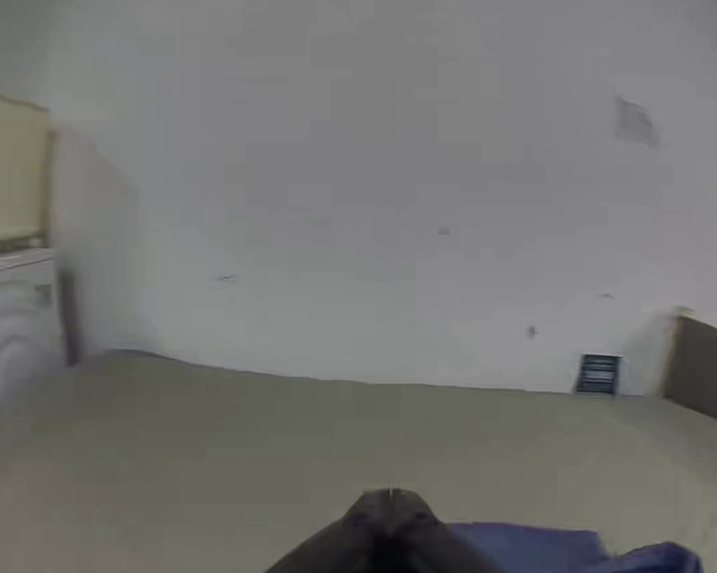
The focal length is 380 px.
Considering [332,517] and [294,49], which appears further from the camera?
[294,49]

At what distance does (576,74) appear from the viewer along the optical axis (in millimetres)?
1013

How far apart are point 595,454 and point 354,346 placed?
29.44 inches

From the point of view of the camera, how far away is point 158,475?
55.6cm

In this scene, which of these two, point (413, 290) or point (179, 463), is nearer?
point (179, 463)

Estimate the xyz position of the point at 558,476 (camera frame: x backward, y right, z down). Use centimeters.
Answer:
(-62.8, 40.3, 37.9)

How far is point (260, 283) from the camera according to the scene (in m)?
1.138

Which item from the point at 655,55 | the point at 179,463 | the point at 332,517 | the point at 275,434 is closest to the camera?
the point at 332,517

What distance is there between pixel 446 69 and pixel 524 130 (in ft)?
0.998

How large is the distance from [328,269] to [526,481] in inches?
30.81

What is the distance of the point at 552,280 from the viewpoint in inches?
43.64

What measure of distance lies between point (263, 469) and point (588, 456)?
708mm

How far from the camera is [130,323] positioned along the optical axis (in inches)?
46.15

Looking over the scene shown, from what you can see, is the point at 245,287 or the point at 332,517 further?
the point at 245,287

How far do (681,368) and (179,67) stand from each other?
6.517ft

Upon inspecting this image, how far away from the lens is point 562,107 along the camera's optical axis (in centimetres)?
103.3

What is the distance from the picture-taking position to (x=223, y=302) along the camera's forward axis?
3.775 ft

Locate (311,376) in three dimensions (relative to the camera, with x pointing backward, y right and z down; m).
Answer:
(-1.171, -0.152, 0.282)

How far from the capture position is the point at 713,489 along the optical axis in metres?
0.486

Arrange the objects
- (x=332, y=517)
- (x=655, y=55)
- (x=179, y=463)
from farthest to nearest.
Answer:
(x=655, y=55)
(x=179, y=463)
(x=332, y=517)

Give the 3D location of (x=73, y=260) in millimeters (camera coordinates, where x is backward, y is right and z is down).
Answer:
(-1146, -1037, -128)

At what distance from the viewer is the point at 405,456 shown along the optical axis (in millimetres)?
706

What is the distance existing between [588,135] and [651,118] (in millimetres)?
313
